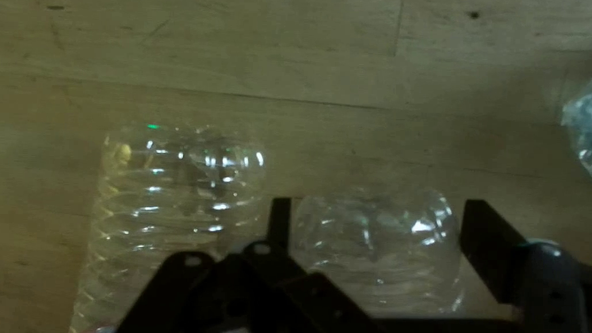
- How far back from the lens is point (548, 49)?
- From where the picture was taken, point (548, 49) is about 175 millimeters away.
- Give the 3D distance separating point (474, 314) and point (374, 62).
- In the real scene, point (474, 314) and point (374, 62) are separated by 130 millimeters, point to point.
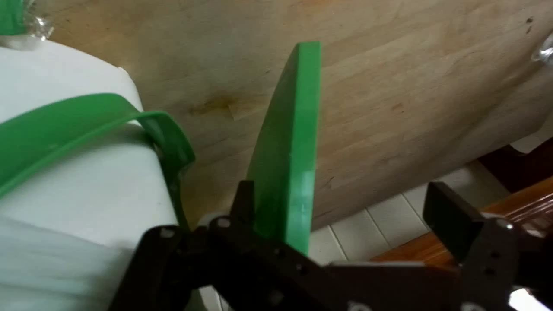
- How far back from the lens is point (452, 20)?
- From where the picture was taken, point (452, 20) is about 312 millimeters away.
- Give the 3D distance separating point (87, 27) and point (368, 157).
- In the real scene, point (87, 27) and point (368, 157) are separated by 362 millimeters, point to point.
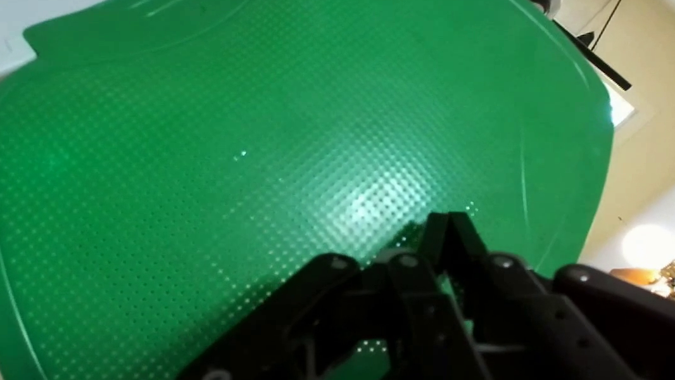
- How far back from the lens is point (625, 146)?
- From where the picture was taken, point (625, 146) is about 3921 millimeters away.
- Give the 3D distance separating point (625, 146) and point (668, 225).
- In the real scene, point (625, 146) and point (668, 225) are separated by 948 millimeters, point to point.
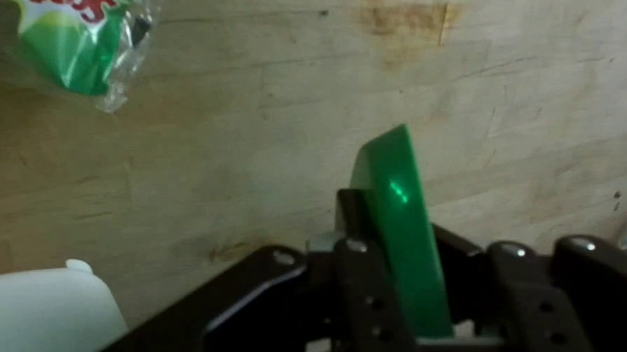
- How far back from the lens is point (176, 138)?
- From where the picture was taken, point (176, 138) is about 240 millimeters away.
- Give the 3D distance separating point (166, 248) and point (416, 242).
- In the real scene, point (166, 248) and point (416, 242) are separated by 174 millimeters, point to point.
